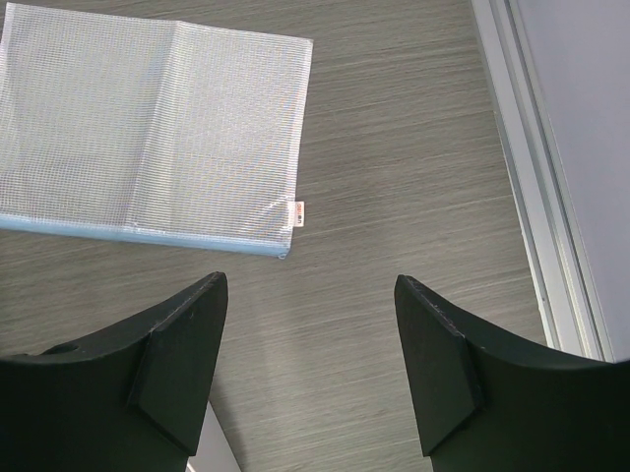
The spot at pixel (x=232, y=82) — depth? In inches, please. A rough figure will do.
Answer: The spot at pixel (x=232, y=82) sits 16 in from the camera.
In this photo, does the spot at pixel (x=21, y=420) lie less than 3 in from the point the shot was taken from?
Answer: Yes.
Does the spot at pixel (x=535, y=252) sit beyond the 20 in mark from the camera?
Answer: No.
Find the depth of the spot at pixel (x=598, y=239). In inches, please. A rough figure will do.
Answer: From the lens, the spot at pixel (x=598, y=239) is about 17 in away.
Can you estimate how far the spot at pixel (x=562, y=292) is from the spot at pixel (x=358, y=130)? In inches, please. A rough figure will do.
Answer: A string stretched from the spot at pixel (x=358, y=130) to the spot at pixel (x=562, y=292) would measure 11 in.
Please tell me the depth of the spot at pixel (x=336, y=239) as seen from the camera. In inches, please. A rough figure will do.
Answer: Relative to the camera, the spot at pixel (x=336, y=239) sits at a depth of 16 in.
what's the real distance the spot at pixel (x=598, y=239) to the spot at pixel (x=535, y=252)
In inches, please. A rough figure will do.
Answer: The straight-line distance between the spot at pixel (x=598, y=239) and the spot at pixel (x=535, y=252) is 3 in.
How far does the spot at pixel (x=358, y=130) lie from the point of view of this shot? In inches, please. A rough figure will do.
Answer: The spot at pixel (x=358, y=130) is at a depth of 16 in.
